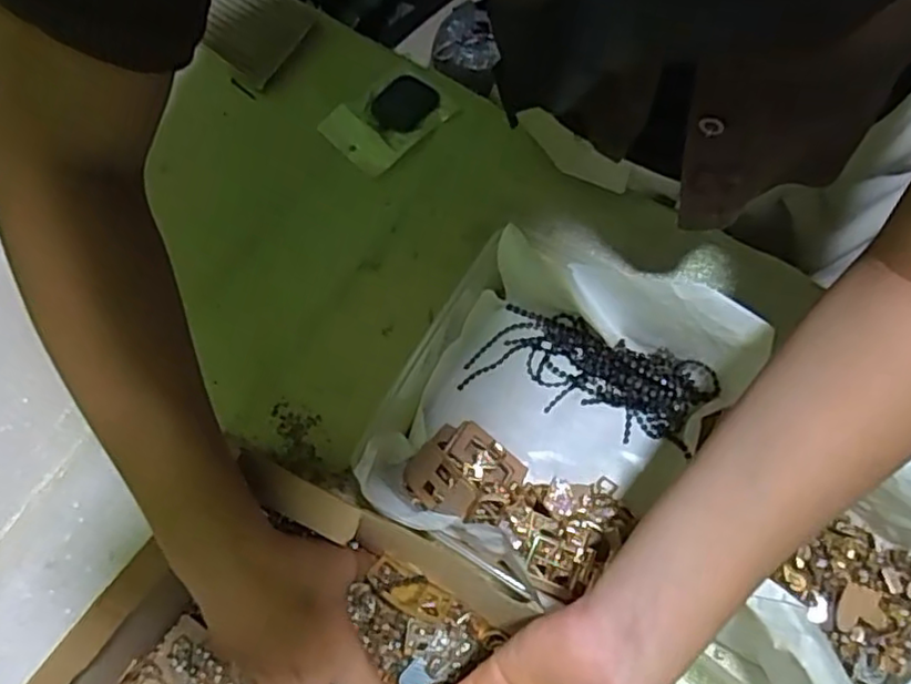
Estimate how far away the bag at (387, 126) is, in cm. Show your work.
Opposite edges: (341, 154), (430, 80)
True span ≈ 9.1 cm
Span in pixels = √((430 − 341)² + (154 − 80)²) = 116 px
Focal length ≈ 710 px
Depth = focal length × true span / span in pixels = 710 × 9.1 / 116 = 55.7 cm
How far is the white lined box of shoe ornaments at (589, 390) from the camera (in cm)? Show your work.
Opposite edges: (689, 278), (491, 574)
True span ≈ 22.5 cm
Span in pixels = √((689 − 491)² + (574 − 278)²) = 356 px
Depth = focal length × true span / span in pixels = 710 × 22.5 / 356 = 44.9 cm
